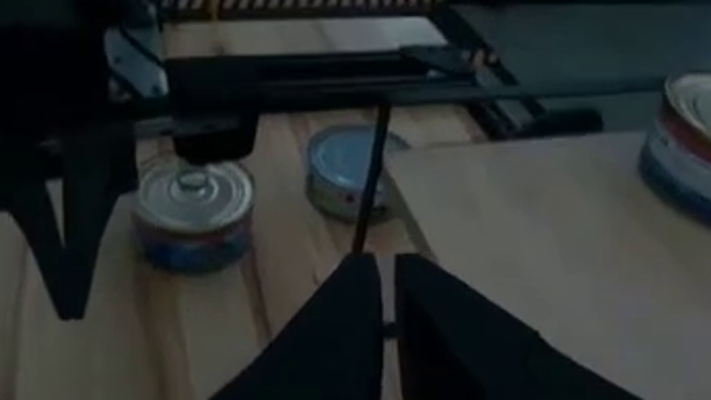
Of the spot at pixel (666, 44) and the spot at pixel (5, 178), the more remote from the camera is the spot at pixel (666, 44).
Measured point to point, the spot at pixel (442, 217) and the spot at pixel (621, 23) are 296.4 cm apart.
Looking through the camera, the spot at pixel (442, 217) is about 29.0 cm away.
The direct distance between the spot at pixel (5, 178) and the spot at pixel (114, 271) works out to 16.7 cm.
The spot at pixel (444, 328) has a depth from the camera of 7.8 cm.
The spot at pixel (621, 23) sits 292.3 cm from the camera.
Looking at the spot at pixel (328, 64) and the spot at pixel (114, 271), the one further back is the spot at pixel (328, 64).
